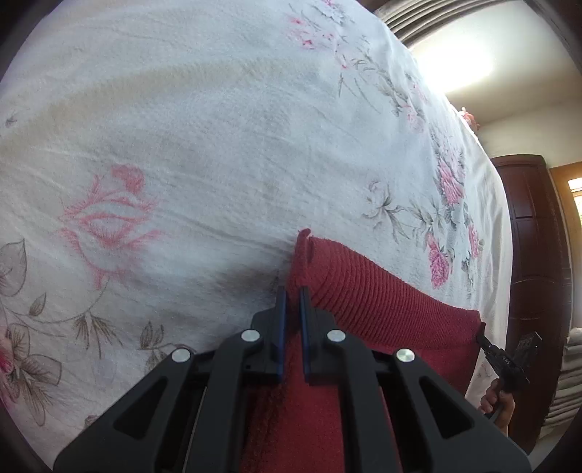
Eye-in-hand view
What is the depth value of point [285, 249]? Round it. 17 cm
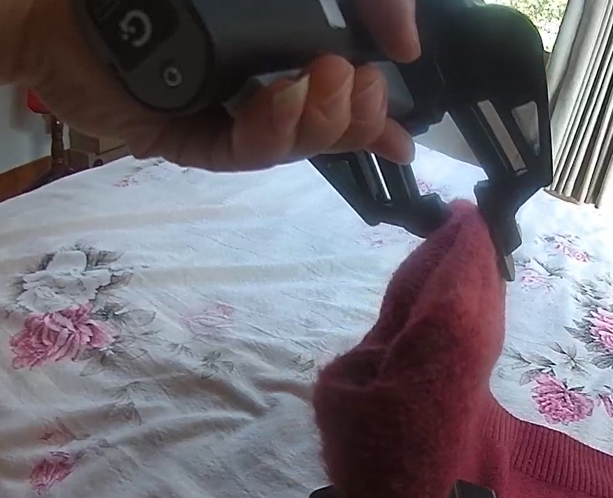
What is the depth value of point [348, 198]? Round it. 23 cm
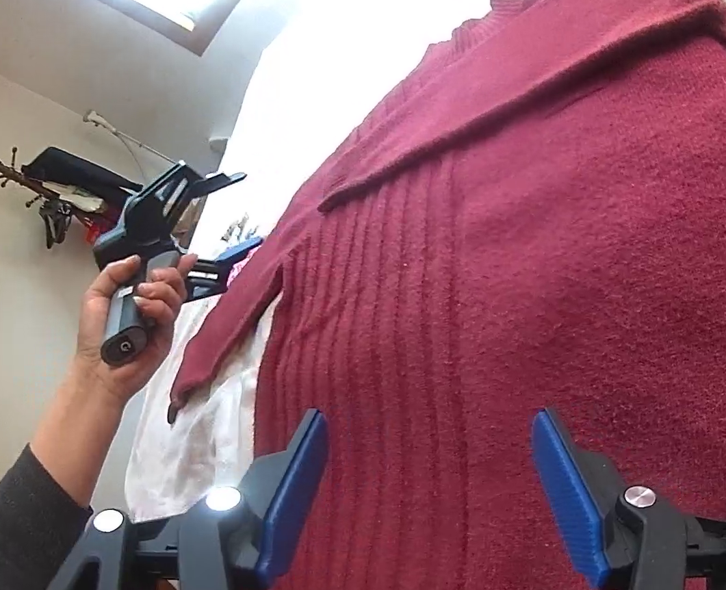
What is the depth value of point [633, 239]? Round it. 16 cm
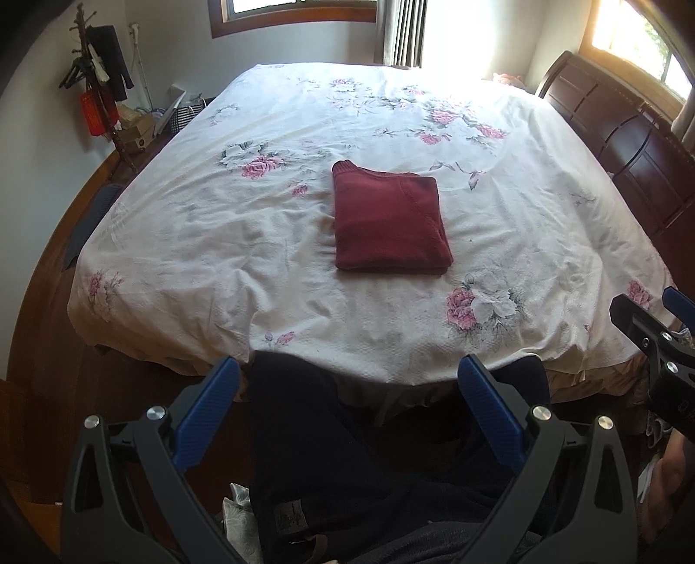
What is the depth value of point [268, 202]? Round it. 60 cm
